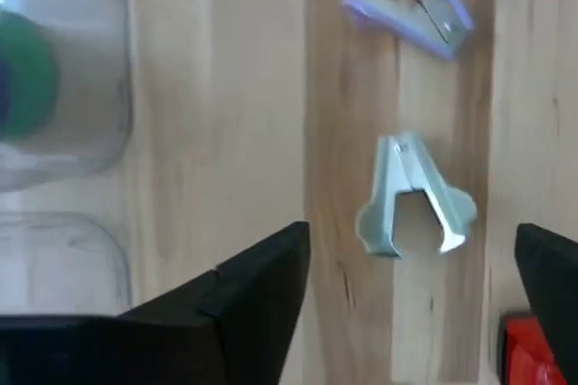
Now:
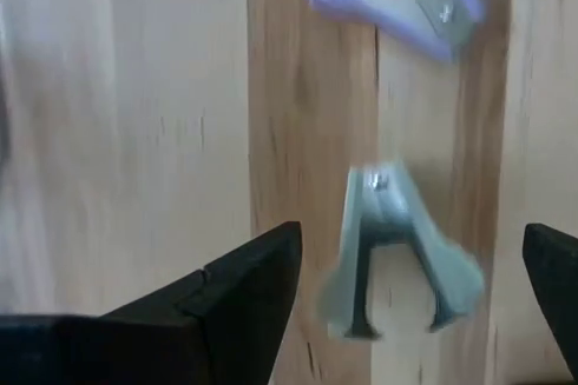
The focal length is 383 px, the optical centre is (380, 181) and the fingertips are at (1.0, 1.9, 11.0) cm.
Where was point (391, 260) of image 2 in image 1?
[409, 202]
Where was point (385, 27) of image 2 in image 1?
[404, 38]
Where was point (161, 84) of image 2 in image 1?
[242, 83]
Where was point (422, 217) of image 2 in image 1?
[432, 171]
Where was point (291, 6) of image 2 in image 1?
[337, 24]
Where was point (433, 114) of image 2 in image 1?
[439, 101]
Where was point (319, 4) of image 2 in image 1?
[357, 21]
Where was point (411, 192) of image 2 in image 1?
[424, 153]
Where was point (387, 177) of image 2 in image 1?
[406, 141]
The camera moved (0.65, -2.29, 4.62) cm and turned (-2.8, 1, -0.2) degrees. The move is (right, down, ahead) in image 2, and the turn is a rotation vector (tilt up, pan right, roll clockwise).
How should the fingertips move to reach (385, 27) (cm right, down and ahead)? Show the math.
Match in image 1: (404, 38)
Lens distortion: small, but the shift is too small to rely on once the turn is undone
Estimated depth ≈ 12.8 cm
Right of the camera = (x - centre x) · depth / focal length = (385 - 380) · 12.8 / 383 = 0.2 cm
Down from the camera = (y - centre y) · depth / focal length = (27 - 181) · 12.8 / 383 = -5.1 cm
Offset = (right, down, depth) - fingertips = (0.2, -5.1, 12.8) - (1.0, 1.9, 11.0) = (-0.8, -7.0, 1.8) cm
Between the fingers? no
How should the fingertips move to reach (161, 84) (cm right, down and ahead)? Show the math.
Match in image 1: (242, 83)
Lens distortion: small
Without the rotation = (242, 83) rotated by (2.8, -1, 0.2) degrees = (233, 62)
Parallax in x = 233 - 161 = 72 px
Pixels from centre = 233 - 380 = -147 px
Depth = (focal length · move right - pixels from centre · move ahead) / parallax = (383 · 0.65 - (-147) · 4.62) / 72 = (248.95 - (-679.14)) / 72 = 928.09 / 72 = 12.9 cm
Right of the camera = (x - centre x) · depth / focal length = (161 - 380) · 12.9 / 383 = -7.4 cm
Down from the camera = (y - centre y) · depth / focal length = (84 - 181) · 12.9 / 383 = -3.3 cm
Offset = (right, down, depth) - fingertips = (-7.4, -3.3, 12.9) - (1.0, 1.9, 11.0) = (-8.4, -5.2, 1.9) cm
Between the fingers? no
